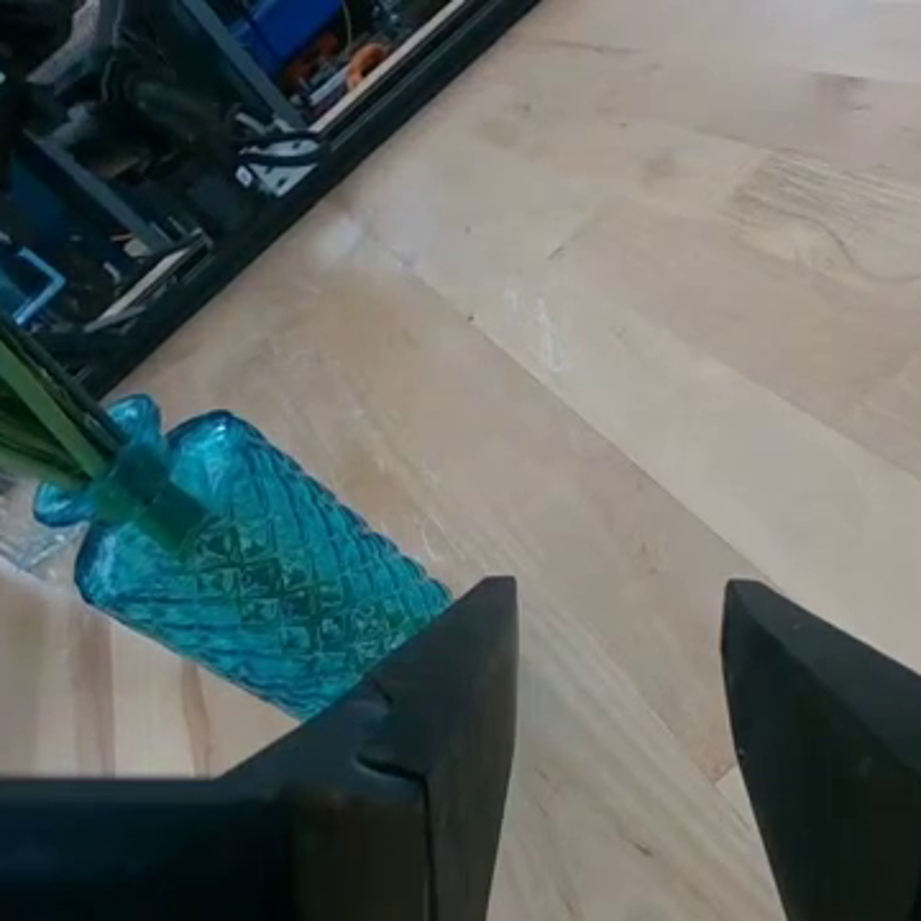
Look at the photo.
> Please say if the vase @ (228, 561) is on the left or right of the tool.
left
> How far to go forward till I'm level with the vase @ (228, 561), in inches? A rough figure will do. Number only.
3
